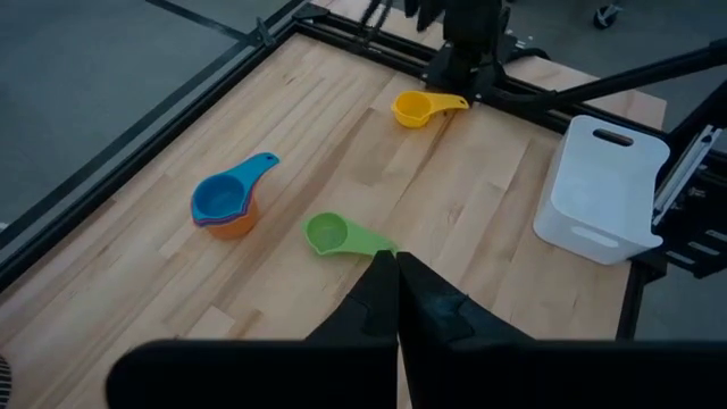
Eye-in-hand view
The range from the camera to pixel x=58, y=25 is 2.20m.
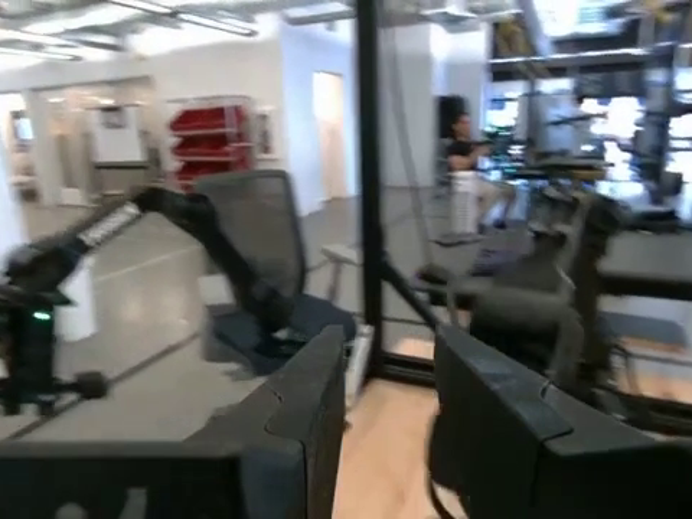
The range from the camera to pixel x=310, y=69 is 5.83m.
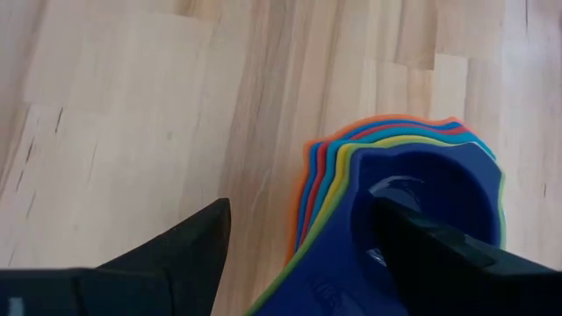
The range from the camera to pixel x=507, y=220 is 0.16m.
